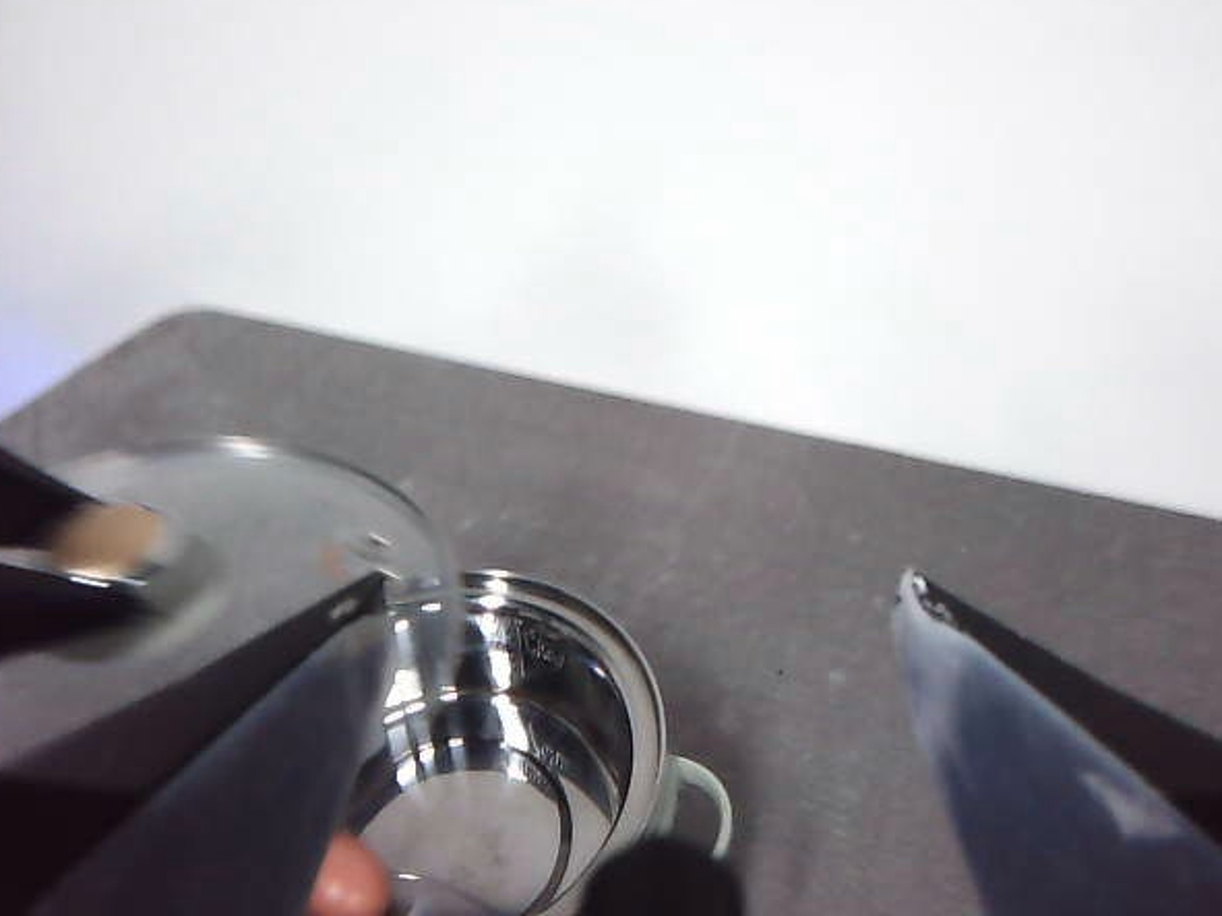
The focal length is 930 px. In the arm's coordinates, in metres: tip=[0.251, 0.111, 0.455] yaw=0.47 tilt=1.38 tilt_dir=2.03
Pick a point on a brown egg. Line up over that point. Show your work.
Brown egg: pixel (367, 879)
Going straight down, the gripper lands at: (628, 869)
Gap right in the image: about -0.126 m
Gap up in the image: about 0.184 m
Image right, in the arm's axes = (cos(yaw), sin(yaw)) = (cos(0.47), sin(0.47)) = (0.892, 0.453)
Image up, in the arm's axes = (-sin(yaw), cos(yaw)) = (-0.453, 0.892)
Move = gap right * image right + gap up * image up = -0.126 * (0.892, 0.453) + 0.184 * (-0.453, 0.892) = (-0.196, 0.107) m
Goal = tip + move = (0.251, 0.111) + (-0.196, 0.107) = (0.055, 0.218) m
Distance to move = sqrt((-0.196)^2 + 0.107^2) = 0.223 m
Lined up before moving (within 0.02 m)? 0.223 >= 0.02, so no
